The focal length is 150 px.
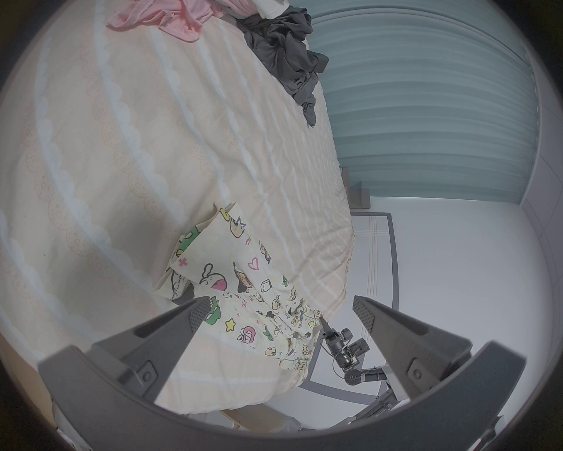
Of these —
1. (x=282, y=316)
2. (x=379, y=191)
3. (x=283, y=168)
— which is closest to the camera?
(x=282, y=316)

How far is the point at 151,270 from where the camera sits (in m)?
0.12

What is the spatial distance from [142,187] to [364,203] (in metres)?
1.66

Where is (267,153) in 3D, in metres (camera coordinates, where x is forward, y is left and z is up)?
(0.292, 0.027, 0.148)

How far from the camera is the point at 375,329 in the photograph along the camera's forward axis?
0.07m

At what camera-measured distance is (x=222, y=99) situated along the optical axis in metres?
0.18

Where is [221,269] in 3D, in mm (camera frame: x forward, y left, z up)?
(150, 62, -46)

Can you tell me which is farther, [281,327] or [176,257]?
[281,327]

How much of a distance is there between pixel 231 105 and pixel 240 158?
0.303ft

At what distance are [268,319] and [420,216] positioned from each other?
64.63 inches

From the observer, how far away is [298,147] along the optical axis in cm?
43.6

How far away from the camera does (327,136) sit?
0.80 meters

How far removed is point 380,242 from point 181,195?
1.34m

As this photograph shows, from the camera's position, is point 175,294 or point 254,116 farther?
point 254,116

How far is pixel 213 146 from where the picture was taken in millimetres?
183

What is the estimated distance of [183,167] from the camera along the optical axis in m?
0.15

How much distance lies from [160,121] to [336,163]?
3.667 feet

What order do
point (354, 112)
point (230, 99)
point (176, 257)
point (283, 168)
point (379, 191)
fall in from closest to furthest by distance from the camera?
point (176, 257)
point (230, 99)
point (283, 168)
point (354, 112)
point (379, 191)

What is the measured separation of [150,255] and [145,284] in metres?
0.03

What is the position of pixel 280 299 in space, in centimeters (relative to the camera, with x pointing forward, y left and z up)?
(32.1, 0.0, -16.7)

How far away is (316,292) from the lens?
0.56m

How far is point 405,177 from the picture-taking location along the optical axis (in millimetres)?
1247
